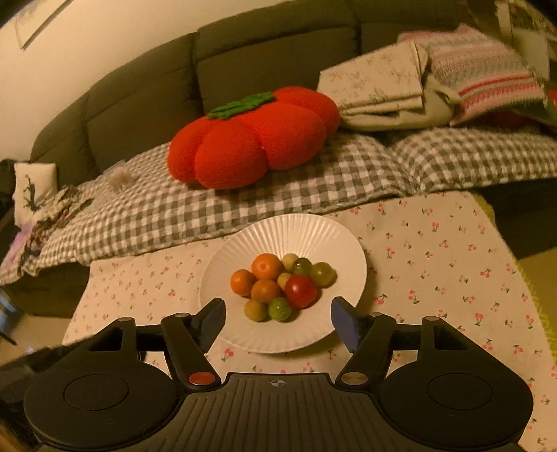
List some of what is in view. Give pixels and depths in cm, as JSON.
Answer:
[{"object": "orange pumpkin cushion", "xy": [251, 139], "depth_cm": 40.1}, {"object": "red tomato", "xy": [300, 290], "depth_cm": 29.5}, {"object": "white ribbed plate", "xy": [303, 233], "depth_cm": 37.5}, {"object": "cherry-print cloth", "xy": [435, 250], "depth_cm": 31.7}, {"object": "grey checked blanket", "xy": [279, 188], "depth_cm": 45.0}]

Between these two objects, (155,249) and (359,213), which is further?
(155,249)

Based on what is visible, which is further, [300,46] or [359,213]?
[300,46]

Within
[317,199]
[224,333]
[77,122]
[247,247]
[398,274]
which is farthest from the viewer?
[77,122]

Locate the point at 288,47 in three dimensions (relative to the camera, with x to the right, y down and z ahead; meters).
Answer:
(0.028, -0.637, 0.688)

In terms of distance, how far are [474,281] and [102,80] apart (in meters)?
1.451

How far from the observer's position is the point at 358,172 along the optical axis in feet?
1.409

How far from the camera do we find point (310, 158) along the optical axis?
432mm

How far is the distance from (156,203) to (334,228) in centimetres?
36.6

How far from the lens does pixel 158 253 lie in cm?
48.0

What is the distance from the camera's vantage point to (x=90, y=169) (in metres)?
0.937

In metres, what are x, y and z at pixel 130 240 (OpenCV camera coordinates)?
(-0.316, 0.000, 0.486)

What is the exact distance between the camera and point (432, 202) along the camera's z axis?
36.2 cm

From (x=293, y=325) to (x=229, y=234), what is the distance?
22.6 centimetres

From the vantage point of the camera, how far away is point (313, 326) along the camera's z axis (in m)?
0.267

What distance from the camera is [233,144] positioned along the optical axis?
1.315ft

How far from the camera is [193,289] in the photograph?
0.383 m
